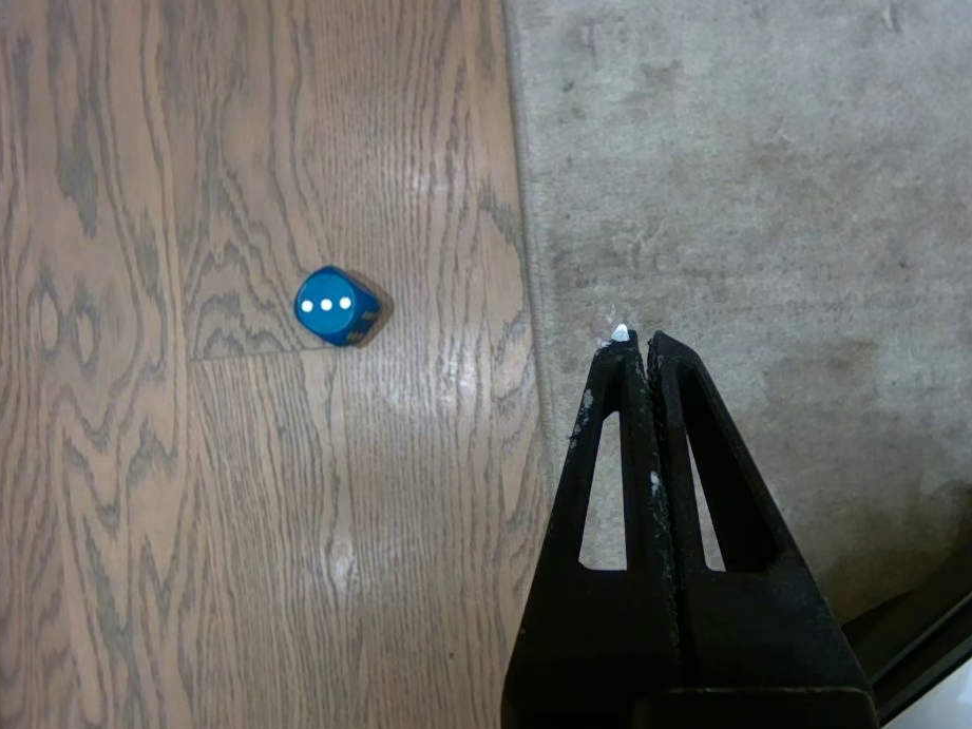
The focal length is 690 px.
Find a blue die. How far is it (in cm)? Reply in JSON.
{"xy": [338, 309], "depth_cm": 51.7}
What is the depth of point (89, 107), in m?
0.571
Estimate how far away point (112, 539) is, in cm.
57.7
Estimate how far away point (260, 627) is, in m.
0.574
